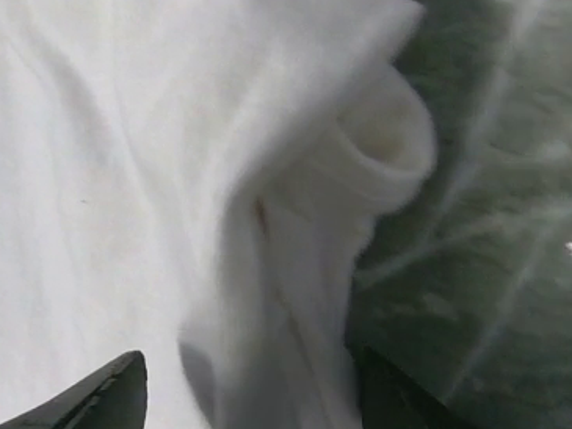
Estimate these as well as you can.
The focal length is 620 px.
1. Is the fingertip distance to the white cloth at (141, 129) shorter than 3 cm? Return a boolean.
False
